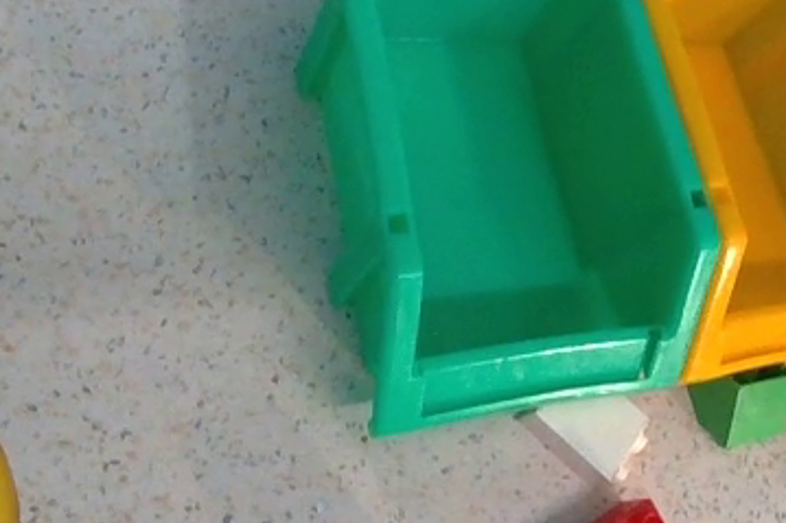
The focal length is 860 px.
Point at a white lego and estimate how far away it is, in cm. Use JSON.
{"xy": [598, 438], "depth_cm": 31.8}
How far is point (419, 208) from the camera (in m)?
0.347
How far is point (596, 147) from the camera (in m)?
0.348
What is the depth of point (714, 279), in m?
0.298
